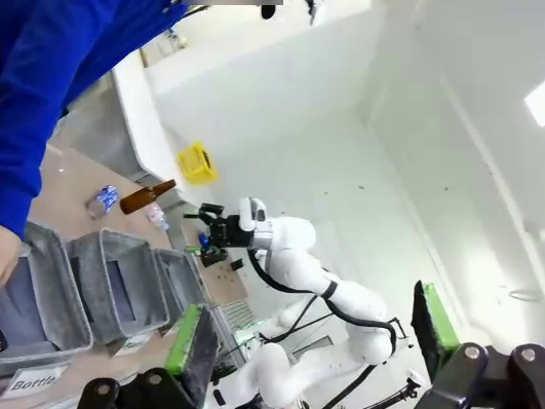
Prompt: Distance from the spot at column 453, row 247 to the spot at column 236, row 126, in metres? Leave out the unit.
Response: 2.31

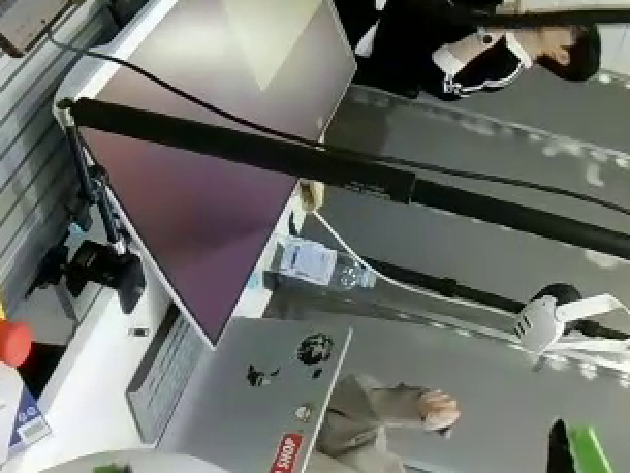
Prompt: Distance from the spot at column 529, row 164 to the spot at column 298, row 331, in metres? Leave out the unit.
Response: 2.66

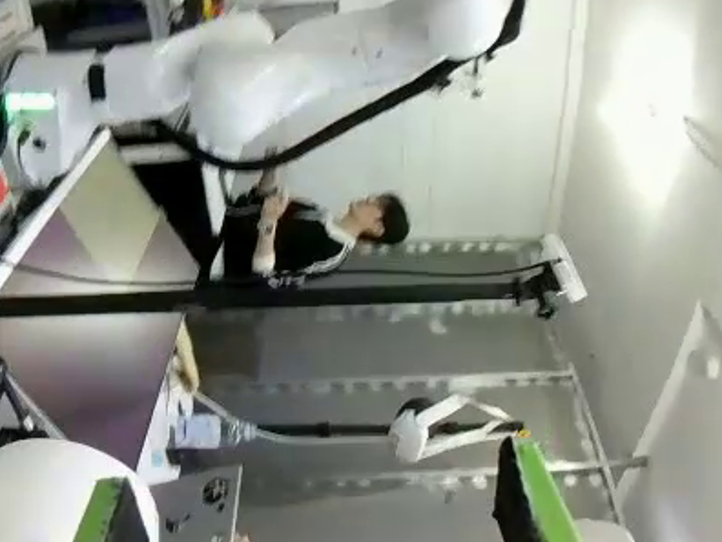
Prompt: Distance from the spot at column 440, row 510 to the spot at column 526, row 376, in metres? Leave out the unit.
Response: 0.82

